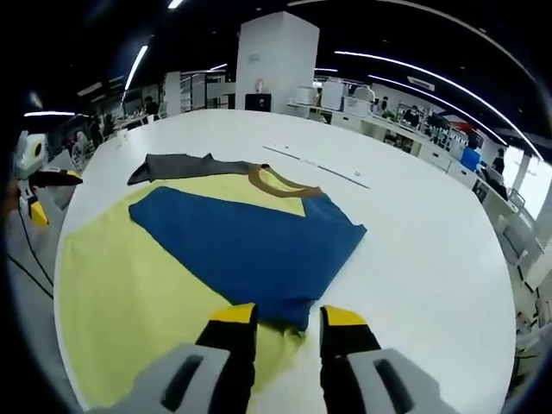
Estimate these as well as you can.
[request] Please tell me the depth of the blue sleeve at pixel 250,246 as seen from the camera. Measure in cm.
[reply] about 19.1 cm
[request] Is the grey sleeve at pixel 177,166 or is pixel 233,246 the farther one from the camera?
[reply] the grey sleeve at pixel 177,166
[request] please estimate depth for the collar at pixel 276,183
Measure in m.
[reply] about 0.297 m
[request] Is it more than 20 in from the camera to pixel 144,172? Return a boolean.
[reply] false
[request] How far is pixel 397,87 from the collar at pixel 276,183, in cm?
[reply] about 703.4 cm
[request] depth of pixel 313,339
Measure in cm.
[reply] about 12.3 cm
